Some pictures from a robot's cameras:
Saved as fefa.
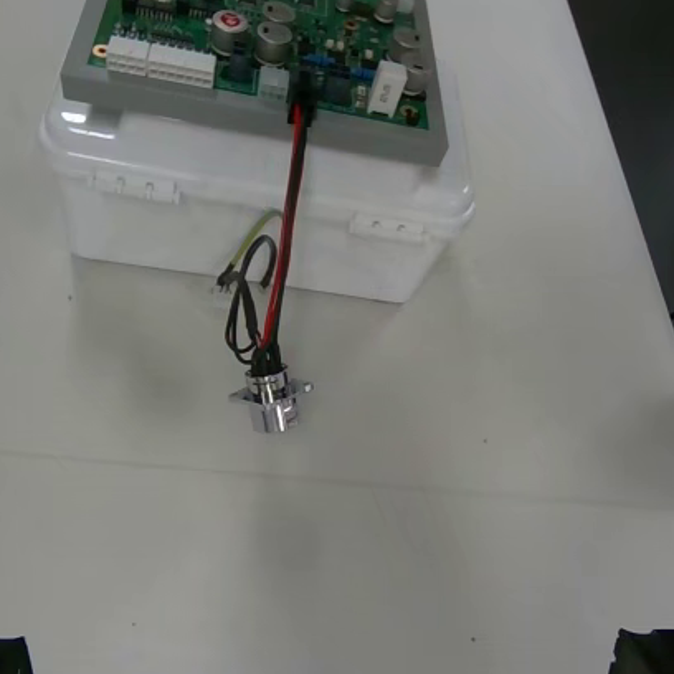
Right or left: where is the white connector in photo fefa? left
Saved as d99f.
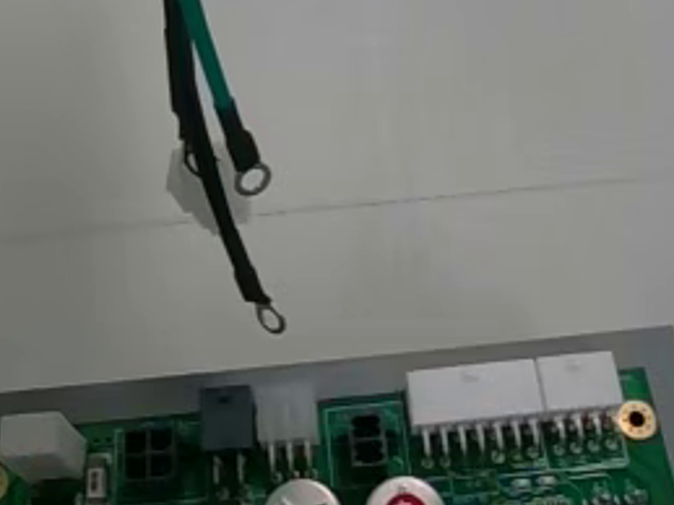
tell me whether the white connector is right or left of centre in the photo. right
